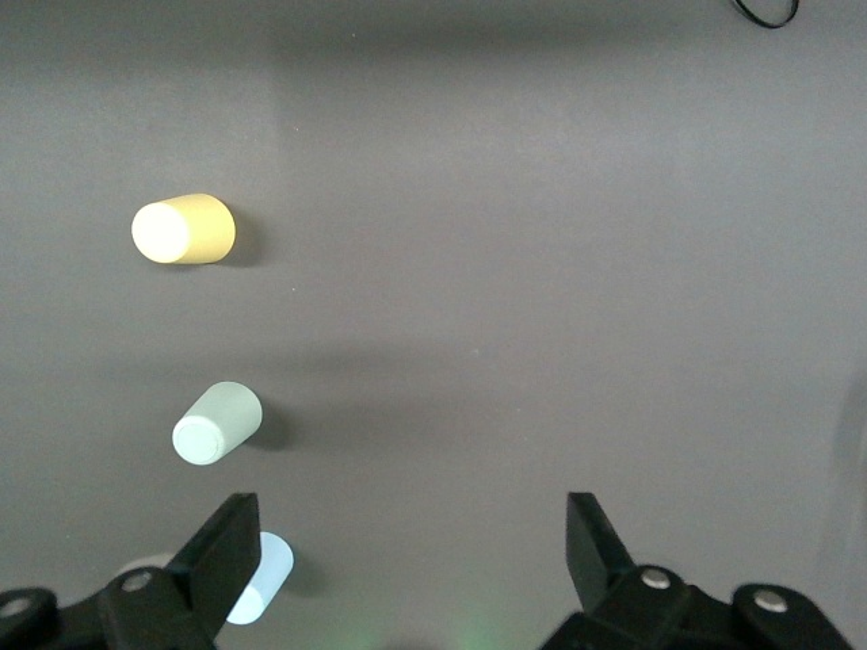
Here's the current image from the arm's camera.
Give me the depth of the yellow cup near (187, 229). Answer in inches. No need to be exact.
20 in
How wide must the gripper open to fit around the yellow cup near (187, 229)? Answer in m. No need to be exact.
0.07 m
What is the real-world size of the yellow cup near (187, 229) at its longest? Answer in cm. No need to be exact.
10 cm
